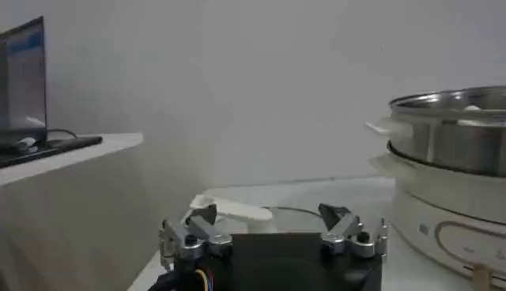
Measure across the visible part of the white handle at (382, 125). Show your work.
Real span: about 6.9 cm
Edge pixels: (365, 123), (412, 130)
Span in pixels = sqrt((412 - 365)^2 + (130 - 123)^2) = 48 px
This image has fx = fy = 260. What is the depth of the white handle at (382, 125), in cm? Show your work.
Depth = focal length * real span / span in pixels = 260 * 6.9 / 48 = 37.4 cm
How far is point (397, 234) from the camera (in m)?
0.451
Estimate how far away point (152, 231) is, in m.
0.889
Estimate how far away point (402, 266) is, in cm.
37.4
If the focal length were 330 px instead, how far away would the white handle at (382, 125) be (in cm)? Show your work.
Depth = focal length * real span / span in pixels = 330 * 6.9 / 48 = 47.4 cm
